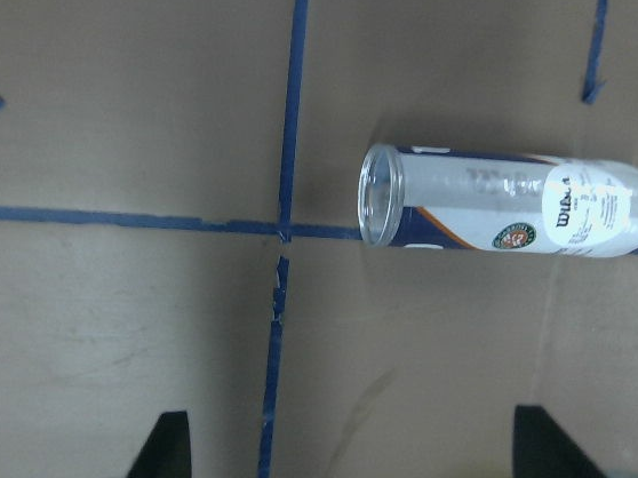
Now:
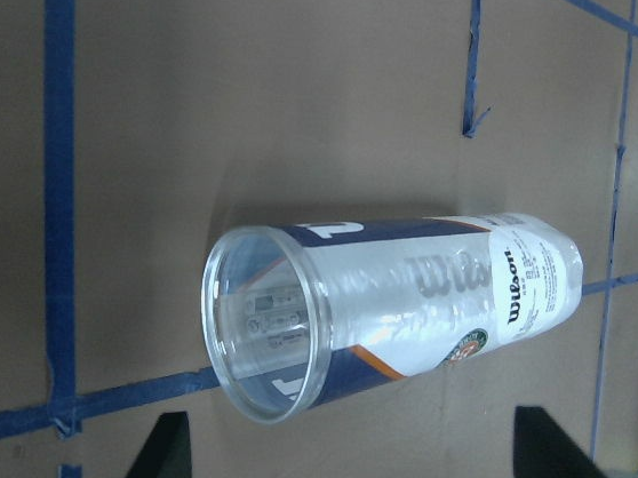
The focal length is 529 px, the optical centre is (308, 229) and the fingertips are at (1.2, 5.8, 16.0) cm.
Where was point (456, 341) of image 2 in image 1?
[503, 226]
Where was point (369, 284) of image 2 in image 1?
[435, 178]
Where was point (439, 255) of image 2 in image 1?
[498, 171]
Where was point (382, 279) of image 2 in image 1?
[445, 177]
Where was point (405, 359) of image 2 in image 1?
[459, 227]
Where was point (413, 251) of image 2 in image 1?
[476, 165]
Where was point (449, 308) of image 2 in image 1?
[497, 202]
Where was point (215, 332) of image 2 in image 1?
[364, 202]
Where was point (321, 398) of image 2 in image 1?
[400, 235]
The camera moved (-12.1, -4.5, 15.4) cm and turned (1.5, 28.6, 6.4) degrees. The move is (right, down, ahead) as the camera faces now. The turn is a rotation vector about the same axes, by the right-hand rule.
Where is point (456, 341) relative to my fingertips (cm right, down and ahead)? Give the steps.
Match in image 1: (503, 226)
Lens distortion: small
Corrected for the turn = (503, 226) rotated by (-1.5, -28.6, -6.4) degrees = (230, 234)
Parallax in x = 230 - 456 = -226 px
Pixels from centre = 230 - 308 = -78 px
Depth = (focal length · move right - pixels from centre · move ahead) / parallax = (529 · (-12.1) - (-78) · 15.4) / (-226) = (-6400.9 - (-1201.2)) / (-226) = -5199.7 / (-226) = 23.0 cm
Right of the camera = (x - centre x) · depth / focal length = (456 - 308) · 23.0 / 529 = 6.4 cm
Down from the camera = (y - centre y) · depth / focal length = (341 - 229) · 23.0 / 529 = 4.9 cm
Offset = (right, down, depth) - fingertips = (6.4, 4.9, 23.0) - (1.2, 5.8, 16.0) = (5.2, -0.9, 7.0) cm
If I closed now, would that point be between the fingertips? no
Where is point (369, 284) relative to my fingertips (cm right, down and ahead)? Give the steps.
Match in image 1: (435, 178)
Lens distortion: small
Corrected for the turn = (435, 178) rotated by (-1.5, -28.6, -6.4) degrees = (160, 193)
Parallax in x = 160 - 369 = -209 px
Pixels from centre = 160 - 308 = -148 px
Depth = (focal length · move right - pixels from centre · move ahead) / parallax = (529 · (-12.1) - (-148) · 15.4) / (-209) = (-6400.9 - (-2279.2)) / (-209) = -4121.7 / (-209) = 19.7 cm
Right of the camera = (x - centre x) · depth / focal length = (369 - 308) · 19.7 / 529 = 2.3 cm
Down from the camera = (y - centre y) · depth / focal length = (284 - 229) · 19.7 / 529 = 2.0 cm
Offset = (right, down, depth) - fingertips = (2.3, 2.0, 19.7) - (1.2, 5.8, 16.0) = (1.1, -3.8, 3.7) cm
If I closed now, would that point be between the fingertips? no
